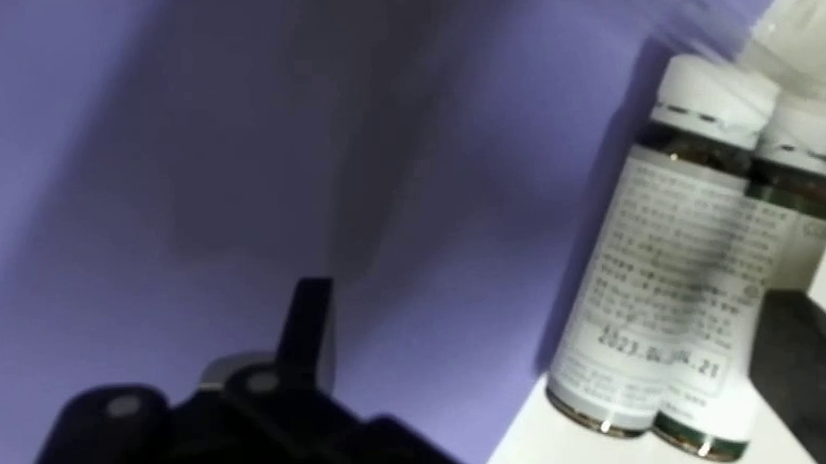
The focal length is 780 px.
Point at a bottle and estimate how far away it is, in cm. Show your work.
Pixel: (683, 178)
Edge pixels: (592, 428), (727, 66)
Apparent size = √((727 − 592)² + (428 − 66)²) = 386 px
Physical size ≈ 8.4 cm
Distance from the camera = focal length × physical size ÷ apparent size = 780 × 8.4 ÷ 386 = 17.0 cm
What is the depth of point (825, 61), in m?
0.174
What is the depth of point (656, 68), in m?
0.171
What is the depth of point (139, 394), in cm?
11.0
